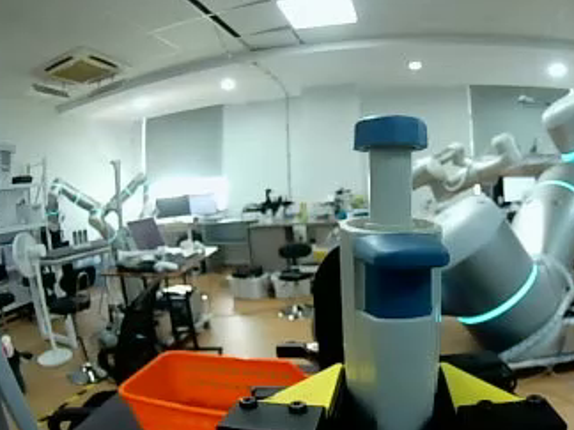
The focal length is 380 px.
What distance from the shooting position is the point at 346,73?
4.395 metres

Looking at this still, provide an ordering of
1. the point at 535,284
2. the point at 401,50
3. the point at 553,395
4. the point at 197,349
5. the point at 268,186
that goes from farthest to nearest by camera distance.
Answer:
the point at 268,186, the point at 401,50, the point at 197,349, the point at 553,395, the point at 535,284

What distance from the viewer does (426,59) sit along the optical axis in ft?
12.252

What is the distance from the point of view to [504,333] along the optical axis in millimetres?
300

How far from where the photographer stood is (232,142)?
18.345ft

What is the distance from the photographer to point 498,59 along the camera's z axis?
11.401 ft

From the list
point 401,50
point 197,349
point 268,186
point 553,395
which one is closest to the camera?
point 553,395

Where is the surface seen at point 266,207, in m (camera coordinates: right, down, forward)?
(-0.251, -0.085, 4.596)

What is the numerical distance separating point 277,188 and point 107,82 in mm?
2859

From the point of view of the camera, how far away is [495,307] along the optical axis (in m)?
0.302

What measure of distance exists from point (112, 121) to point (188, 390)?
616.3 centimetres

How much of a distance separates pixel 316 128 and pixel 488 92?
8.209 feet

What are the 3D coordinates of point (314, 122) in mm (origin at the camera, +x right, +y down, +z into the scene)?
(351, -1281, 5154)

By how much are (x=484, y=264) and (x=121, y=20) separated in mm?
3366

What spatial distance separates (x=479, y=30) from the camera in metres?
3.070

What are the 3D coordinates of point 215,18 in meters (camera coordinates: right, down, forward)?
(-0.720, -1.681, 2.942)

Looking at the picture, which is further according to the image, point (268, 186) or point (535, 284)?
point (268, 186)

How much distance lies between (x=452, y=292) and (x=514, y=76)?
498.1 cm

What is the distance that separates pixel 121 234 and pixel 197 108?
344.1 cm

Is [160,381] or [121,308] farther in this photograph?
[121,308]

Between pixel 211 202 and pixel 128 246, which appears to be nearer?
pixel 128 246

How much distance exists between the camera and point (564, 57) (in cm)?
304.3

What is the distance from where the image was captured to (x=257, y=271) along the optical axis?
159.96 inches
